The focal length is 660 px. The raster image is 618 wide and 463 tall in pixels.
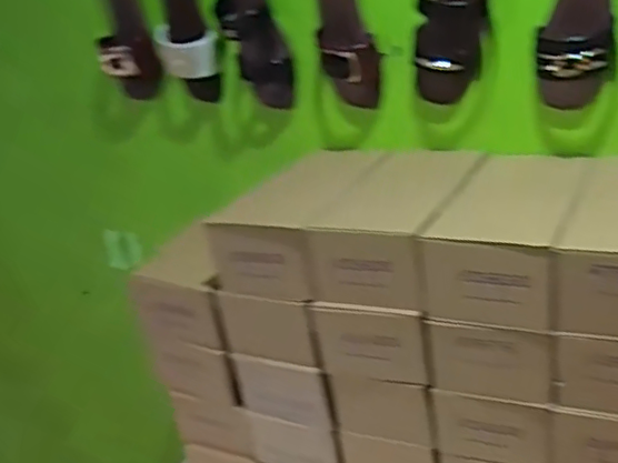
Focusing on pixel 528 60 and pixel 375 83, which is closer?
pixel 528 60

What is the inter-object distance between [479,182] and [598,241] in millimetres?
220

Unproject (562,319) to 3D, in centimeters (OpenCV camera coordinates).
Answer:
(26.2, 9.0, 64.8)

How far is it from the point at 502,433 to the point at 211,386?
0.42m

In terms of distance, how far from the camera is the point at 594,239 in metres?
0.62

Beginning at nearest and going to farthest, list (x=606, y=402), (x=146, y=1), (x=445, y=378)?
(x=606, y=402), (x=445, y=378), (x=146, y=1)

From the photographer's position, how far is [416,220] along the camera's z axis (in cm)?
73.1

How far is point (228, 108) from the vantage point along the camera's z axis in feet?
3.65

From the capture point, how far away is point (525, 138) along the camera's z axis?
0.87 metres

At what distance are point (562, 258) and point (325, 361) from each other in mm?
341

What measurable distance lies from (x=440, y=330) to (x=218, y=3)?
570 mm

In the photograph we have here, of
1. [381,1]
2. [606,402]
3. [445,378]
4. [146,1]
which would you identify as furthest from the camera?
[146,1]

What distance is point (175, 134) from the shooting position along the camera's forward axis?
118.2 cm

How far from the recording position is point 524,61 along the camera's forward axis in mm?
824

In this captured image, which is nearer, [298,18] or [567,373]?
[567,373]

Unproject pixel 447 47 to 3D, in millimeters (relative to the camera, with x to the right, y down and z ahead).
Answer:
(183, -237, 865)

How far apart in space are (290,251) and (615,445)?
42.9 cm

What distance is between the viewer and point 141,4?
3.546ft

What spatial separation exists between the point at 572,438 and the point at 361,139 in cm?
52.7

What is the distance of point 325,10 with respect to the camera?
922mm

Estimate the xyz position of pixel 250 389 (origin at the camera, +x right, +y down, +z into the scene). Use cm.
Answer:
(-7.9, 22.3, 93.2)

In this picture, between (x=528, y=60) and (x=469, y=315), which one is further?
(x=528, y=60)

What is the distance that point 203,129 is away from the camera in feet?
3.80
